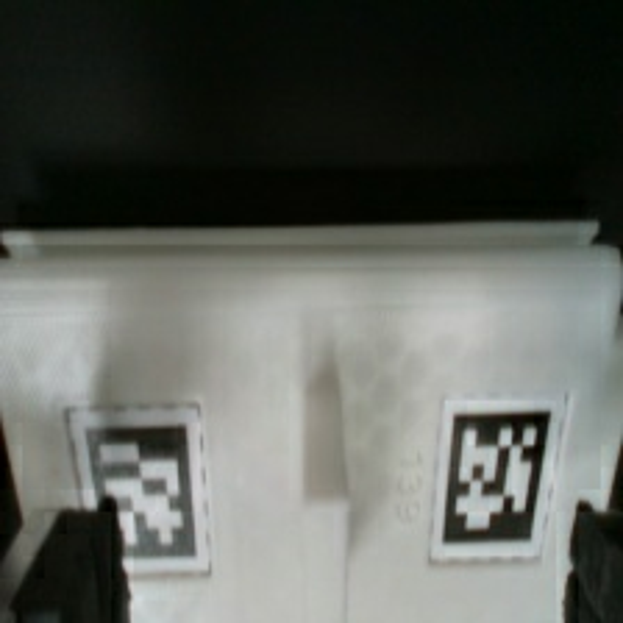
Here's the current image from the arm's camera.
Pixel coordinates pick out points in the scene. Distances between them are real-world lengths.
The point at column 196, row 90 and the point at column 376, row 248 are 3.8 cm apart.
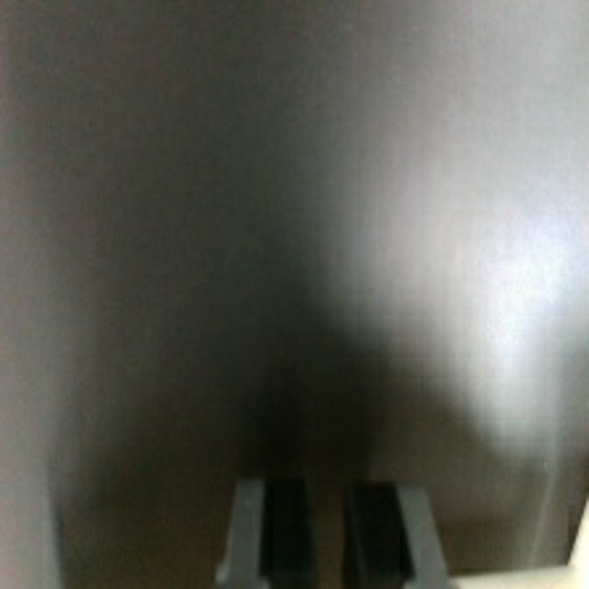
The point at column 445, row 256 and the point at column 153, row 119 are 5.3 cm apart.
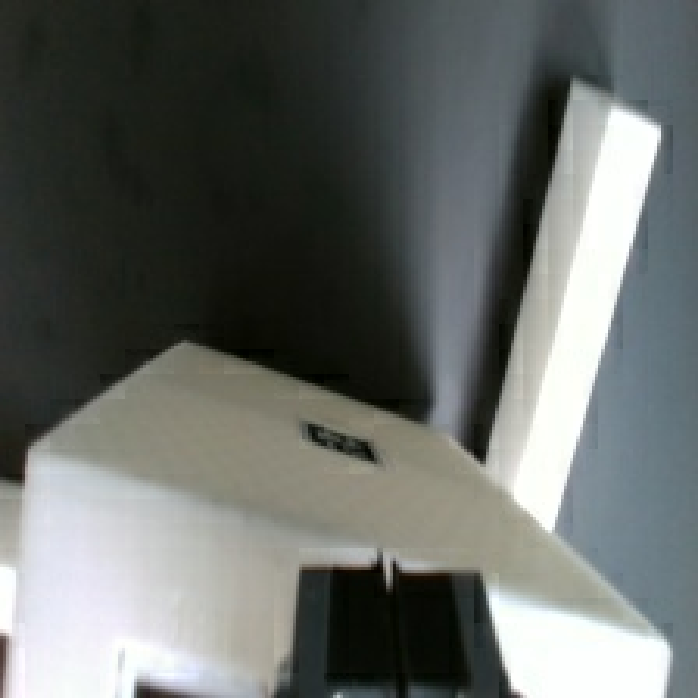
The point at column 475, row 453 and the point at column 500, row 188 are 7.4 cm apart.
